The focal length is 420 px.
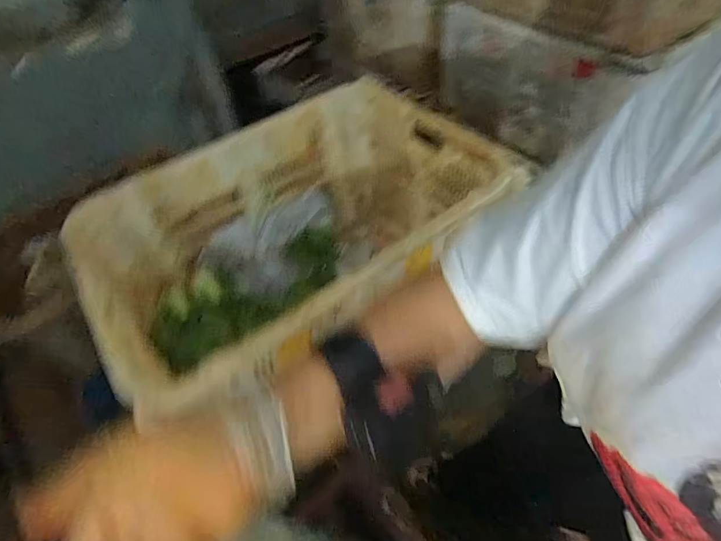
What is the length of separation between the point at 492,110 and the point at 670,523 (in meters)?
1.303

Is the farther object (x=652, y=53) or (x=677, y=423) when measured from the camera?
(x=652, y=53)

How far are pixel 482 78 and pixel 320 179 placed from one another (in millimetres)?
641

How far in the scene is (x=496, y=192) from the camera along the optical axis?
66.2 cm

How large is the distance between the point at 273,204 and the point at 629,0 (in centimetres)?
88.1

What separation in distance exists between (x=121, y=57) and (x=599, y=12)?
4.723ft

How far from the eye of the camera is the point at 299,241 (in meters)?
1.048

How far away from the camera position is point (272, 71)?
7.023 feet

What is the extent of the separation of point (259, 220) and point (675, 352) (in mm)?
885

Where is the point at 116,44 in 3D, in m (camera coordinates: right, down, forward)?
(-0.798, -0.742, 1.351)

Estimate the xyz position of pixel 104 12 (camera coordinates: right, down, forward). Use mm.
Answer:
(-775, -780, 1247)

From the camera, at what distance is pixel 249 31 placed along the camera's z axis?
64.88 inches

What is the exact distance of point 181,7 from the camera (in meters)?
1.308

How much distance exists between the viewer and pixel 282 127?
890 mm

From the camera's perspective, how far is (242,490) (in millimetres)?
234

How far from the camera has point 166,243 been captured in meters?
0.842

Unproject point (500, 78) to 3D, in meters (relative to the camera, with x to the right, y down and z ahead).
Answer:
(0.426, -0.586, 1.255)

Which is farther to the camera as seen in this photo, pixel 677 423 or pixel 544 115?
pixel 544 115

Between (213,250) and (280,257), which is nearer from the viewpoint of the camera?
(213,250)

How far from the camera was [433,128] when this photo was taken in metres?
0.822

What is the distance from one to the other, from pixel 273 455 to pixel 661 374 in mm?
207

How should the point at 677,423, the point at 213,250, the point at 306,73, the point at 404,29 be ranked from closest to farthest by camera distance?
the point at 677,423, the point at 213,250, the point at 404,29, the point at 306,73

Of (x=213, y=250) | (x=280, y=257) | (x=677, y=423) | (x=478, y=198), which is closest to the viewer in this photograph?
(x=677, y=423)
